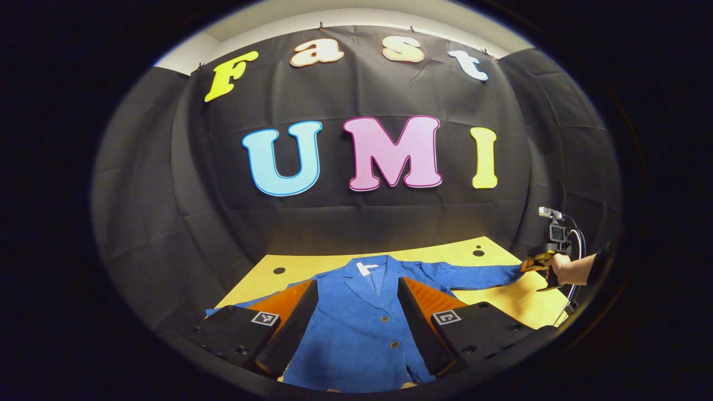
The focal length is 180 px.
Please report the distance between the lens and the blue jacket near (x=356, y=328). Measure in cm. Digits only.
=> 32.4
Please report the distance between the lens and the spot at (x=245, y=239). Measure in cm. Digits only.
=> 76.6
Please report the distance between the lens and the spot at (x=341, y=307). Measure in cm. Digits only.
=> 40.8
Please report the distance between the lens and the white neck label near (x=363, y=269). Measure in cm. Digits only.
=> 60.3
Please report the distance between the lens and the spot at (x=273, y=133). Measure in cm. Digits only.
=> 56.9
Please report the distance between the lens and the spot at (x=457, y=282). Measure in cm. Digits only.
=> 44.1
